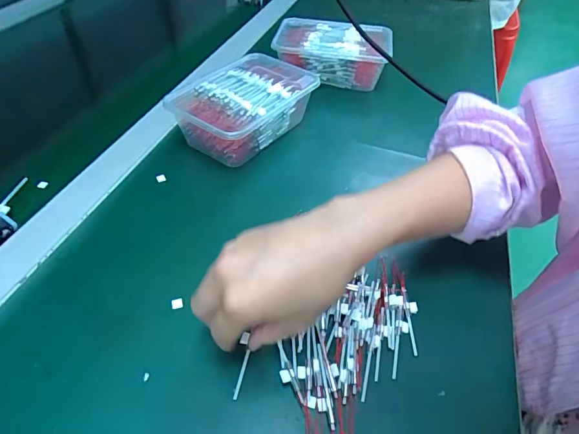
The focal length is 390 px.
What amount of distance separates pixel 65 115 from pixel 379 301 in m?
1.42

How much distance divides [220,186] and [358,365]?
0.26 meters

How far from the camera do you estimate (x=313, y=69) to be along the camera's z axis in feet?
1.83

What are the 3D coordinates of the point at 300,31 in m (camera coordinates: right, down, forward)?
(0.016, -0.275, 0.581)

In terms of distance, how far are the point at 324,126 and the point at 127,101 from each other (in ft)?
3.74

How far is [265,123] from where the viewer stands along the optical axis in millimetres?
438

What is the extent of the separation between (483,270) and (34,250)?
0.40 metres

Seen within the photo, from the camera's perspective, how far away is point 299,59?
0.55 m

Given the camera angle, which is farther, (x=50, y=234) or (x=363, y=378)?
(x=50, y=234)

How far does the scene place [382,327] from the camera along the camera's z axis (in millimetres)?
311

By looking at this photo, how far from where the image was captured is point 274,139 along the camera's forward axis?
48.2 cm

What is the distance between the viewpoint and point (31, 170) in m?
1.37

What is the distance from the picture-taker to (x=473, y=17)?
2.601 feet

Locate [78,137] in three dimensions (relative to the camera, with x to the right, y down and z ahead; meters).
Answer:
(-0.775, -0.291, 1.438)

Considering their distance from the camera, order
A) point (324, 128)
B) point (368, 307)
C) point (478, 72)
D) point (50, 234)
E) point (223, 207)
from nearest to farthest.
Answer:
point (368, 307)
point (50, 234)
point (223, 207)
point (324, 128)
point (478, 72)

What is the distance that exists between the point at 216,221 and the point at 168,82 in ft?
3.71

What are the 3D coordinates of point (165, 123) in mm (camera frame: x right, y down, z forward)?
(-155, -118, 491)

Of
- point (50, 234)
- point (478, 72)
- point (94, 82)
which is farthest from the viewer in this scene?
point (94, 82)

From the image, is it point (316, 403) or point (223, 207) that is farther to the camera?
point (223, 207)

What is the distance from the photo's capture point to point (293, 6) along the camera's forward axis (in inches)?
34.31

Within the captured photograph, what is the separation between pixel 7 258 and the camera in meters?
0.35

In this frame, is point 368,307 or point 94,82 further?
point 94,82

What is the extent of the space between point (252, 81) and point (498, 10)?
1314 millimetres
